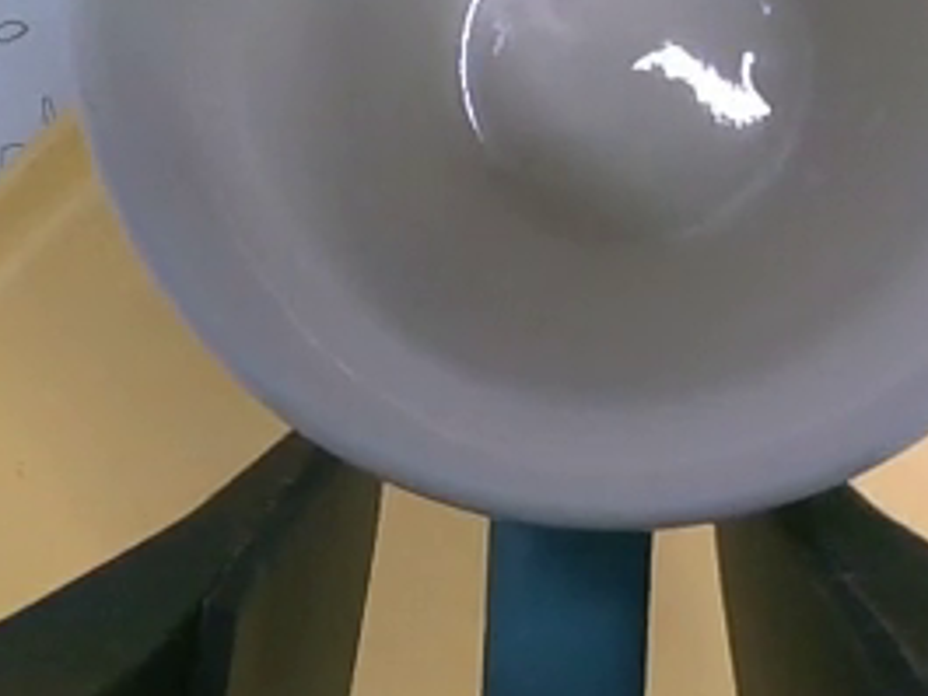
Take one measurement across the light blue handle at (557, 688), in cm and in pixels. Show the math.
Actual span ≈ 1.3 cm
Opposite edges: (486, 685), (643, 692)
Apparent span = √((643 - 486)² + (692 - 685)²) = 157 px
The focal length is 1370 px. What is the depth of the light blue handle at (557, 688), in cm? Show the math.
Depth = focal length · actual span / apparent span = 1370 · 1.3 / 157 = 11.3 cm
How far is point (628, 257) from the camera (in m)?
0.130
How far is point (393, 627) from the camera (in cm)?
20.5
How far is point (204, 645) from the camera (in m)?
0.082
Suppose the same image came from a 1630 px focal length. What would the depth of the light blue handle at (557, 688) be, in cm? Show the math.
Depth = focal length · actual span / apparent span = 1630 · 1.3 / 157 = 13.5 cm
